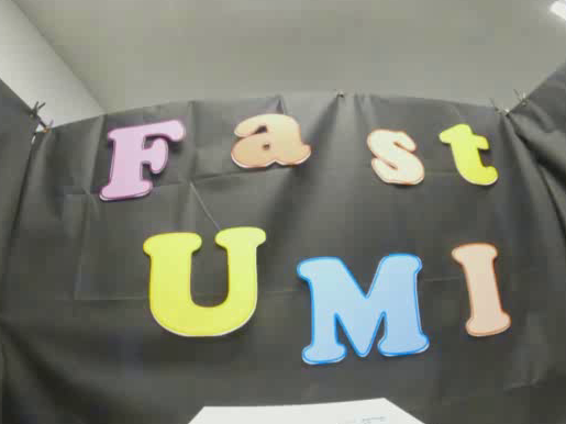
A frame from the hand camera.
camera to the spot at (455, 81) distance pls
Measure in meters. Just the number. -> 2.438
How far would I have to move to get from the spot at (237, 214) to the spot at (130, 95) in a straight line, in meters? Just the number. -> 2.256
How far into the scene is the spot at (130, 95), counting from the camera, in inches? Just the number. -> 103.6
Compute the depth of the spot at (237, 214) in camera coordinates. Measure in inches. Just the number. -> 41.4
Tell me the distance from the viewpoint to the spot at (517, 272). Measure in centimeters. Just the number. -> 101.8
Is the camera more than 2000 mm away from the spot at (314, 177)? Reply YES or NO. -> NO
